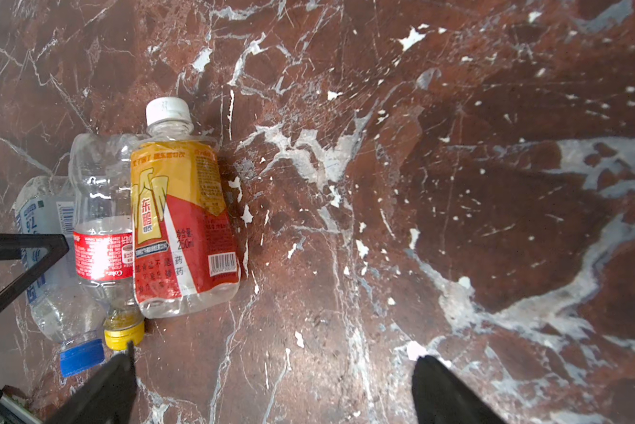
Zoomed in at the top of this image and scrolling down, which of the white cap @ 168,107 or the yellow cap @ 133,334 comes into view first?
the white cap
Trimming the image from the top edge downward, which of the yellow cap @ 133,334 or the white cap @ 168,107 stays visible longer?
the yellow cap
